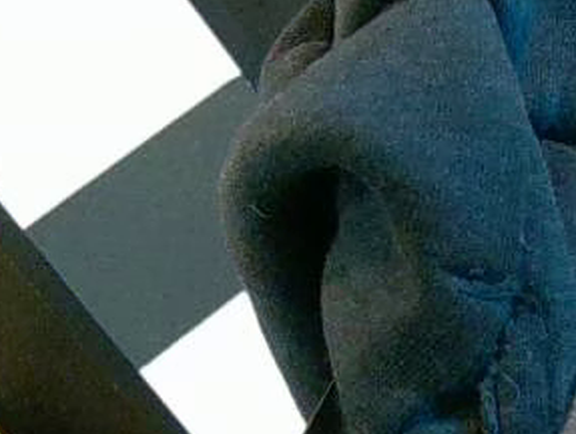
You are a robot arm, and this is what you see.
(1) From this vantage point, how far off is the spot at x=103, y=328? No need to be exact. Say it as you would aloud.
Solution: one thousand sixty-five millimetres
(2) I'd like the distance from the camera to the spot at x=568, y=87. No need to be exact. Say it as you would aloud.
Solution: ninety-eight millimetres
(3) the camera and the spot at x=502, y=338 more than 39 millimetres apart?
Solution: yes
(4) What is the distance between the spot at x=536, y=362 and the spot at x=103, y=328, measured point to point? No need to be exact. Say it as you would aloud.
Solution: one thousand thirty-nine millimetres
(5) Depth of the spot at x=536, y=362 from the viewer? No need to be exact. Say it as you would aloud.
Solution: sixty-five millimetres
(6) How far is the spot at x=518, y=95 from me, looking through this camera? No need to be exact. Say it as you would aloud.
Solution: seventy-one millimetres
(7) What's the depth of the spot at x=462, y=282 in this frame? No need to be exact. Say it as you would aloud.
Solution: sixty-five millimetres
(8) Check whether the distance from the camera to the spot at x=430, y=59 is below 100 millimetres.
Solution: yes
